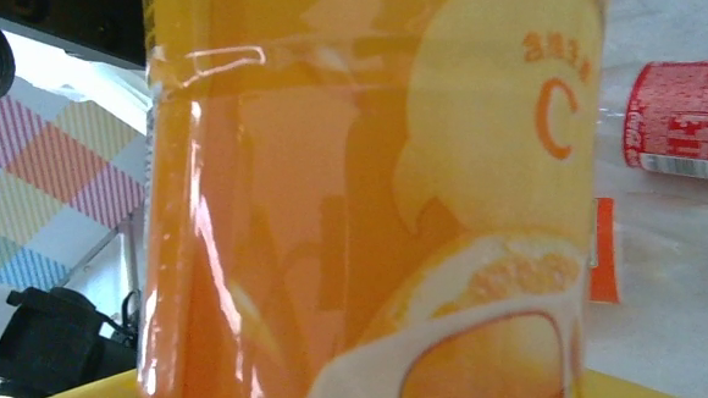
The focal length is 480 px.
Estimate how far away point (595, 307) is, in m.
0.268
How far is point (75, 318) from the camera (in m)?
0.385
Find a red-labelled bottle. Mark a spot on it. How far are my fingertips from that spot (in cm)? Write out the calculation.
Where the fingertips would meet: at (349, 380), depth ≈ 9.3 cm
Red-labelled bottle: at (678, 119), depth ≈ 24.1 cm
Ahead = object depth − fingertip depth = 24.1 − 9.3 = 14.8 cm
Right of the fingertips ≈ 16.9 cm
Down from the fingertips ≈ -7.6 cm
Straight-line distance = √(ahead² + right² + down²) = √(14.8² + 16.9² + (-7.6)²) = 23.7 cm
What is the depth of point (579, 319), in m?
0.062
